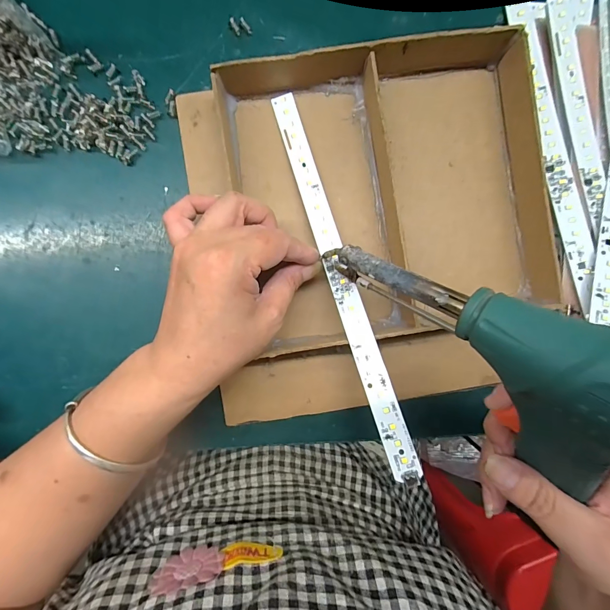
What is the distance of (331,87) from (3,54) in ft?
0.80

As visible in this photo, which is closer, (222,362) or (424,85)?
(222,362)

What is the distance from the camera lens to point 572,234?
244mm

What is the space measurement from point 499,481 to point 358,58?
0.937 feet

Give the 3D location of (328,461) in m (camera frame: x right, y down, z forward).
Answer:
(0.022, 0.144, 0.312)

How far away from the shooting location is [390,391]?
8.56 inches

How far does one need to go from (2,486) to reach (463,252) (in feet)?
1.13

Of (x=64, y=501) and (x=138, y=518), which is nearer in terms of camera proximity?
(x=64, y=501)

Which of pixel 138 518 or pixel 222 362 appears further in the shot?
pixel 138 518

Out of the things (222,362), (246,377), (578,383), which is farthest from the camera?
(246,377)

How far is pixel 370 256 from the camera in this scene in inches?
7.94

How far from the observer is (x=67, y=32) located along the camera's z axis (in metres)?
0.26

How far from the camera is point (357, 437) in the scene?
0.26 m

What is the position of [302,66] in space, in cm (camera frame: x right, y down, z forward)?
(-0.2, -17.1, 24.4)

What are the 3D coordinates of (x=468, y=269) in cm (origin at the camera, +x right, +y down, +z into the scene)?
(12.8, -2.8, 26.8)

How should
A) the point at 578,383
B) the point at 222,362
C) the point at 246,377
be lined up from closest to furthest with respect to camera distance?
the point at 578,383 < the point at 222,362 < the point at 246,377

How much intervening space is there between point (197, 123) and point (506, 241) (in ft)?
0.85

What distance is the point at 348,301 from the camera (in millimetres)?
236

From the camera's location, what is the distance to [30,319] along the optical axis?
259 mm

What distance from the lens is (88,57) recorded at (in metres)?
0.26

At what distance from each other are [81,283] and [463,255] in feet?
0.98

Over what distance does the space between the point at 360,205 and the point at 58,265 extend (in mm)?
237

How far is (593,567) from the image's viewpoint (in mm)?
150
